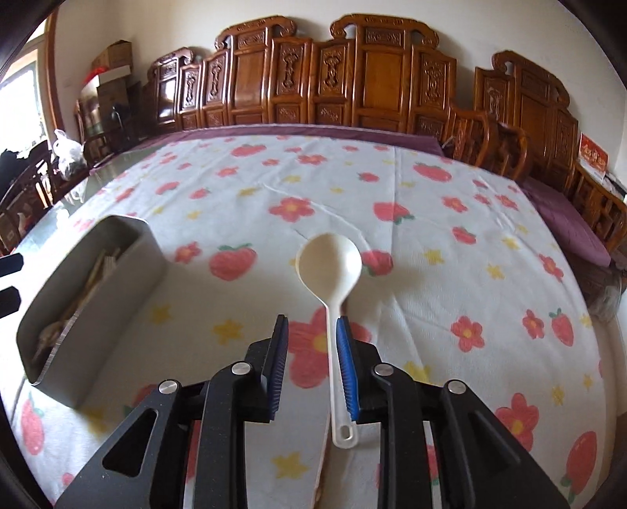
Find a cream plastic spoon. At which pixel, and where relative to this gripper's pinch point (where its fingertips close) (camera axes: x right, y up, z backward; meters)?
(331, 270), offset (0.015, 0.031, -0.075)

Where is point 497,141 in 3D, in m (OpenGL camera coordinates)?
(0.470, 0.312, -0.416)

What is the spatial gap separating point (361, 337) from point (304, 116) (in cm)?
118.4

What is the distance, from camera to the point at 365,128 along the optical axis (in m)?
0.970

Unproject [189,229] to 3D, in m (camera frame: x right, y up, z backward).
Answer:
(-0.155, 0.044, -0.275)

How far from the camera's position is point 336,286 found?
196 mm

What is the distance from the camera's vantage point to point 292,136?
526mm

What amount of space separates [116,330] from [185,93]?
5.434 ft

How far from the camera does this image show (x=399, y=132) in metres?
0.952

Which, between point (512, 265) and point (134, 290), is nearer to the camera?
point (134, 290)

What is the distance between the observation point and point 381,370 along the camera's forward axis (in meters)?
0.074

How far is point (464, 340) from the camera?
16.4cm

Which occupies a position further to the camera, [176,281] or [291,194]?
[291,194]

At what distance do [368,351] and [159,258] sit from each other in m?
0.219

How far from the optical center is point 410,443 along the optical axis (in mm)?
44

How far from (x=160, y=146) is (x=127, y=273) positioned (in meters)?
0.703

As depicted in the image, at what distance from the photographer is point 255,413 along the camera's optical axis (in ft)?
0.209

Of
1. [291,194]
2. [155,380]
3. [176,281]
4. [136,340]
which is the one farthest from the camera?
[291,194]
